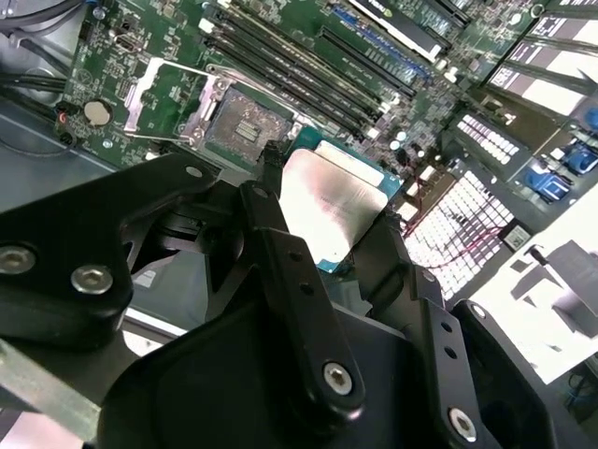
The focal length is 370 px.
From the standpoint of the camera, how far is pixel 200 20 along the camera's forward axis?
279mm

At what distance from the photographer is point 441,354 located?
0.267 ft

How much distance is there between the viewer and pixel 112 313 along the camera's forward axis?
0.061 metres

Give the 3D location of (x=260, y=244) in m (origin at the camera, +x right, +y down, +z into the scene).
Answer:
(-0.009, 0.005, 0.087)

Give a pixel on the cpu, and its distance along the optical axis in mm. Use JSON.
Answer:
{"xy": [328, 204], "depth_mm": 147}

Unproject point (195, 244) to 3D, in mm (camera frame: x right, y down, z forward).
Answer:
(-29, 6, 105)

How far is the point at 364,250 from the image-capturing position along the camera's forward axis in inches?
5.94

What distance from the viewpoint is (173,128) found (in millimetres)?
322

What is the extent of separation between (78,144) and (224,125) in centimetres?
13.4

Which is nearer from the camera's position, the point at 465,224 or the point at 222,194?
the point at 222,194

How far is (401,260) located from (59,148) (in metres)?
0.317

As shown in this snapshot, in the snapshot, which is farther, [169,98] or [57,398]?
[169,98]

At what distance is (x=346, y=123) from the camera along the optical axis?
317 millimetres

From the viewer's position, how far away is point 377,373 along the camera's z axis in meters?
0.076

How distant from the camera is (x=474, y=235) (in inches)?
10.28

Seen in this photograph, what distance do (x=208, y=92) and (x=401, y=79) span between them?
6.15 inches

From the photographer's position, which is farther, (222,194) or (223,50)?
(223,50)

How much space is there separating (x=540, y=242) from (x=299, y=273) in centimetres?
17.9
